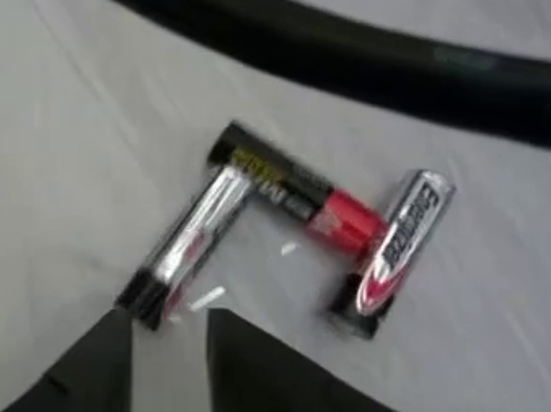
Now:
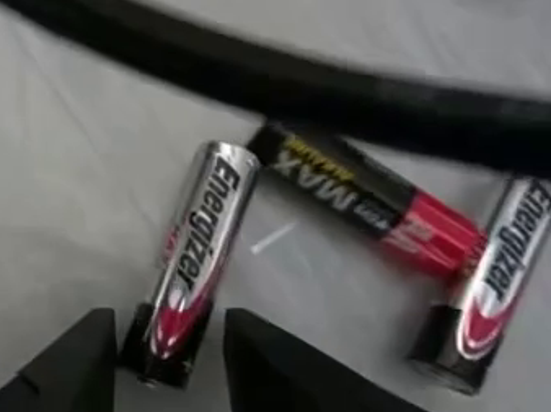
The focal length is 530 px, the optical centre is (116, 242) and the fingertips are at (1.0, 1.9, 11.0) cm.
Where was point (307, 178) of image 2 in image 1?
[252, 178]
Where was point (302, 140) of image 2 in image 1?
[247, 149]
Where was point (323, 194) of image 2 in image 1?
[263, 191]
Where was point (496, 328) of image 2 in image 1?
[387, 291]
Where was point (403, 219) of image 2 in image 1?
[321, 210]
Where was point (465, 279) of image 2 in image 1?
[370, 254]
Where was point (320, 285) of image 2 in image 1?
[267, 261]
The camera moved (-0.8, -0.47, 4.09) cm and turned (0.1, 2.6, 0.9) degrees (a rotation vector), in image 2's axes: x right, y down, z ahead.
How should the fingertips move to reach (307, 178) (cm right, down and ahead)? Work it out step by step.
Match in image 1: (252, 178)
Lens distortion: small
Corrected for the turn = (252, 178) rotated by (-0.1, -2.6, -0.9) degrees = (226, 178)
Disparity in x = 226 − 307 = -81 px
Pixels from centre = 226 − 116 = 110 px
Depth = (focal length × move right − pixels from centre × move ahead) ÷ disparity = (530 × (-0.8) − 110 × 4.09) ÷ (-81) = (-424 − 449.9) ÷ (-81) = -873.9 ÷ (-81) = 10.8 cm
Right of the camera = (x − centre x) × depth ÷ focal length = (307 − 116) × 10.8 ÷ 530 = 3.9 cm
Down from the camera = (y − centre y) × depth ÷ focal length = (178 − 242) × 10.8 ÷ 530 = -1.3 cm
Offset = (right, down, depth) − fingertips = (3.9, -1.3, 10.8) − (1.0, 1.9, 11.0) = (2.9, -3.2, -0.2) cm
Would the fingertips close on that exact spot? no
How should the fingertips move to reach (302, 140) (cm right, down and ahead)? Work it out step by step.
Match in image 1: (247, 149)
Lens distortion: small
Corrected for the turn = (247, 149) rotated by (-0.1, -2.6, -0.9) degrees = (220, 149)
Disparity in x = 220 − 302 = -82 px
Pixels from centre = 220 − 116 = 104 px
Depth = (focal length × move right − pixels from centre × move ahead) ÷ disparity = (530 × (-0.8) − 104 × 4.09) ÷ (-82) = (-424 − 425.36) ÷ (-82) = -849.36 ÷ (-82) = 10.4 cm
Right of the camera = (x − centre x) × depth ÷ focal length = (302 − 116) × 10.4 ÷ 530 = 3.6 cm
Down from the camera = (y − centre y) × depth ÷ focal length = (140 − 242) × 10.4 ÷ 530 = -2.0 cm
Offset = (right, down, depth) − fingertips = (3.6, -2.0, 10.4) − (1.0, 1.9, 11.0) = (2.6, -3.9, -0.6) cm
Would the fingertips close on that exact spot? no
